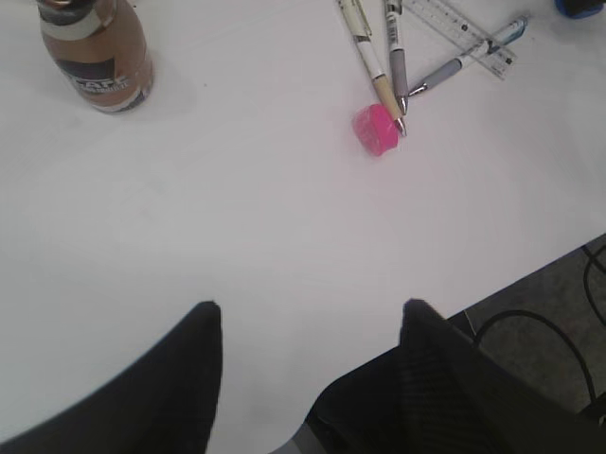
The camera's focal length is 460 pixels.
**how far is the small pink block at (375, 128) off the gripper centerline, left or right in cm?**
Right 5 cm.

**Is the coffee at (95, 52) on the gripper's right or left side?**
Left.

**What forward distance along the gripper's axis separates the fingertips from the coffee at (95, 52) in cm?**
18 cm.

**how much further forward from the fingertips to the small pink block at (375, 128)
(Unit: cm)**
26 cm.

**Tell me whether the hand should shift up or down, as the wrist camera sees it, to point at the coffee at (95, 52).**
Up.

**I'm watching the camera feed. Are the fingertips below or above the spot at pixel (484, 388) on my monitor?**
Above.

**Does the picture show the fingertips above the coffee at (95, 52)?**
No.

